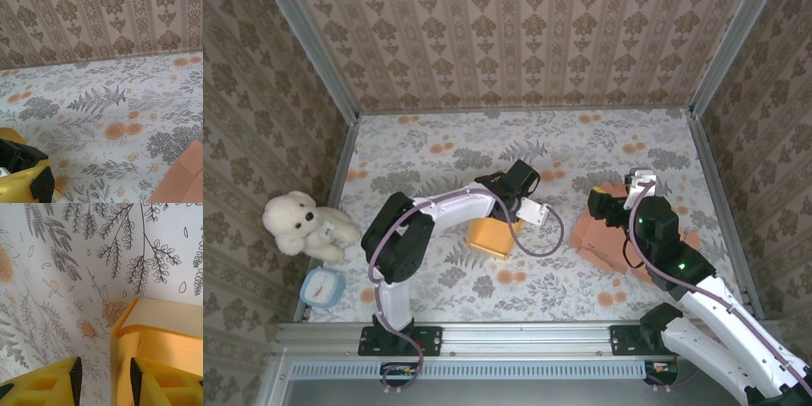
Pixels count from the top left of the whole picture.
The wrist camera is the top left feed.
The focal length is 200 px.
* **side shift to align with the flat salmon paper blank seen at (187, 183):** Right 8.5 cm
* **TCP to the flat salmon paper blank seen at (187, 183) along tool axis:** 14.0 cm
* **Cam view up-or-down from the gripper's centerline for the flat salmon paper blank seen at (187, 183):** Down
